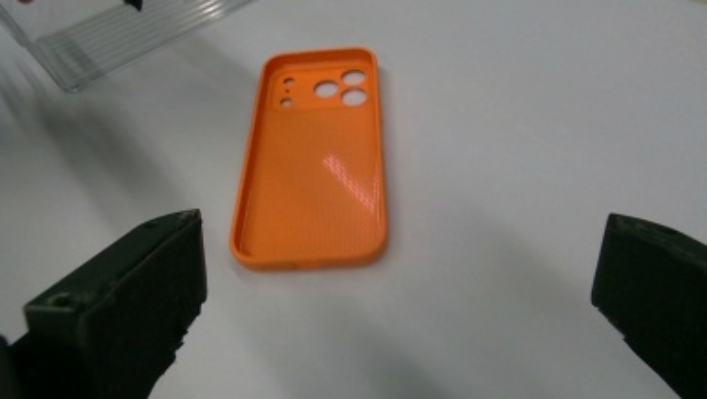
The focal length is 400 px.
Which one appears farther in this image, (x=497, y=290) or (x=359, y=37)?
(x=359, y=37)

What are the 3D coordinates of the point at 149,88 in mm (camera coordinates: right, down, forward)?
(-145, -79, 282)

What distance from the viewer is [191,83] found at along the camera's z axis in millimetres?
281

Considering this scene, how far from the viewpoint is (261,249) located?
19.2 cm

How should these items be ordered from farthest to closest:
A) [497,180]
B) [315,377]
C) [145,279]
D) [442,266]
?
[497,180] > [442,266] > [315,377] > [145,279]

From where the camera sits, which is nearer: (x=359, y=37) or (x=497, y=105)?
(x=497, y=105)

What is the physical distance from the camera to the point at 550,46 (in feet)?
0.870

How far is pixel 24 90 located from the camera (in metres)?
0.296

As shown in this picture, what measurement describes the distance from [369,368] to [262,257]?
0.070 metres

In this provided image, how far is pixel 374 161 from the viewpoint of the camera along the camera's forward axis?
0.215 meters

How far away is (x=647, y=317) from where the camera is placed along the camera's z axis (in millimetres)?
73

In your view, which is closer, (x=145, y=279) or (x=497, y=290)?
(x=145, y=279)

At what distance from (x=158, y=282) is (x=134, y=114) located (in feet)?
0.785

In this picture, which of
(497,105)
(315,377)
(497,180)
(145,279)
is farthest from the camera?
(497,105)

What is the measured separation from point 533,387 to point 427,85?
0.180 meters

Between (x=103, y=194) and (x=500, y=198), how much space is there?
21.8 centimetres

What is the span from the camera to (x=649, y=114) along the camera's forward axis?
22.0cm

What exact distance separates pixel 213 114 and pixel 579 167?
0.716 feet

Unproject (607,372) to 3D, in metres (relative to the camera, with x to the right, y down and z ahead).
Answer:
(0.095, 0.065, 0.147)

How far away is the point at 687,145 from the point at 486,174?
10.7 centimetres

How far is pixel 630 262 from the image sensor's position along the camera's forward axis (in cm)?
7.6

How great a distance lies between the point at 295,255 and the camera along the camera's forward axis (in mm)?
185

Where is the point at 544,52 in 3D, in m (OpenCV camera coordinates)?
(0.129, -0.099, 0.262)
